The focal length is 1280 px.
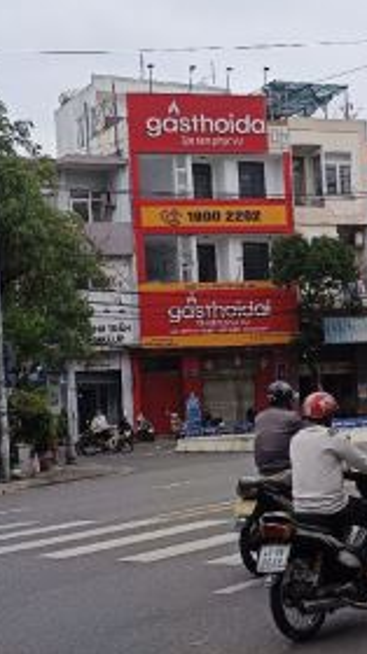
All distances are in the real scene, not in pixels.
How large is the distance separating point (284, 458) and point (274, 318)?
37.6 m

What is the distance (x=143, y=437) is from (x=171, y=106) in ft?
42.0

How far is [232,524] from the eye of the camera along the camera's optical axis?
50.0 ft

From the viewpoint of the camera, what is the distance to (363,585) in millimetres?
8795

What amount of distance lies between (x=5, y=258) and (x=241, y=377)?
17069 millimetres

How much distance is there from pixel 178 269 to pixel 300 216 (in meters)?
5.78

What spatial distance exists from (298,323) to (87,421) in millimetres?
8896

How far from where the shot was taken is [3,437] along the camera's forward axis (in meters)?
28.7

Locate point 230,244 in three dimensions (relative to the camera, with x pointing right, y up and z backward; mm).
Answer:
(1809, 3185, -49204)

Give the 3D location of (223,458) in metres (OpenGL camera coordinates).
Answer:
(1.03, -3.42, -32.93)

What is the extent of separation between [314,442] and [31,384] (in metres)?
29.5

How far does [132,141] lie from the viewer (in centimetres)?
4768

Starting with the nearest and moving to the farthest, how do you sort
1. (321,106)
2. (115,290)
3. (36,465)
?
(36,465), (115,290), (321,106)

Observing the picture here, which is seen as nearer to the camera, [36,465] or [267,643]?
[267,643]

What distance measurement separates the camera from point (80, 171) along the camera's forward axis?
4865 cm

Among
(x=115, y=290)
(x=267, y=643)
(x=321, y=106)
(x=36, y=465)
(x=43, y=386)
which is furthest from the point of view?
(x=321, y=106)

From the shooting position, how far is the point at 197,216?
4865 centimetres

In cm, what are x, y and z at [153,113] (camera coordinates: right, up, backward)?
(-110, 793, -4795)

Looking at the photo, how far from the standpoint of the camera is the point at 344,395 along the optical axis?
50570 mm

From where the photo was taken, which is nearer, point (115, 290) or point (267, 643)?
point (267, 643)

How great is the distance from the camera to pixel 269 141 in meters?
49.5

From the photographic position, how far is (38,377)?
3850cm

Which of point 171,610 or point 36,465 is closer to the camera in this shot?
point 171,610
